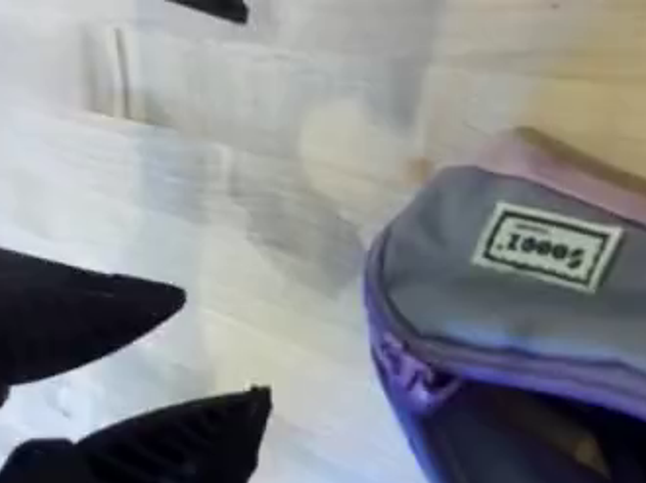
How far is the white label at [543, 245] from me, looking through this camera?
0.20m.
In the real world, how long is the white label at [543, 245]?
0.04m.
